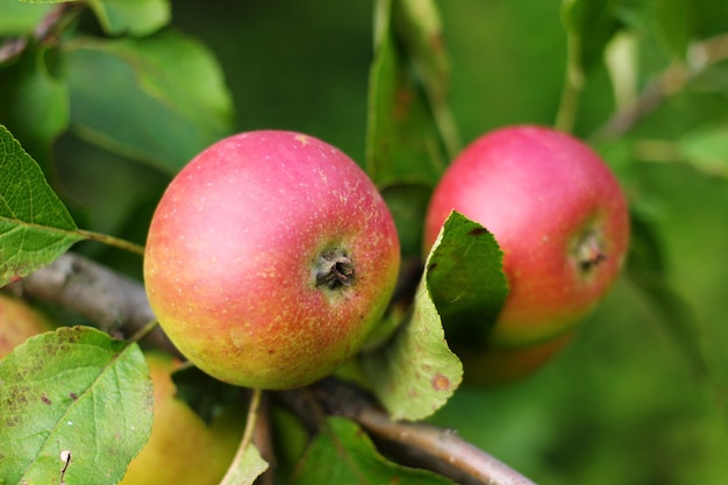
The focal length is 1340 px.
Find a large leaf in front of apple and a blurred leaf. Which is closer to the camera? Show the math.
Large leaf in front of apple: pixel (440, 322), depth ≈ 34.0 cm
Blurred leaf: pixel (149, 97), depth ≈ 46.3 cm
Compare the depths: 34.0 < 46.3
Closer to the camera: large leaf in front of apple
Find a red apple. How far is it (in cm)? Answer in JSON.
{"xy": [270, 258], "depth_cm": 33.3}
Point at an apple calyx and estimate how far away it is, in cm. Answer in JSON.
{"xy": [589, 251], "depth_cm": 39.4}
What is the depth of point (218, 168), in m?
0.346
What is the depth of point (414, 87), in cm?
45.1
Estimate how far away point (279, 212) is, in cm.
33.6
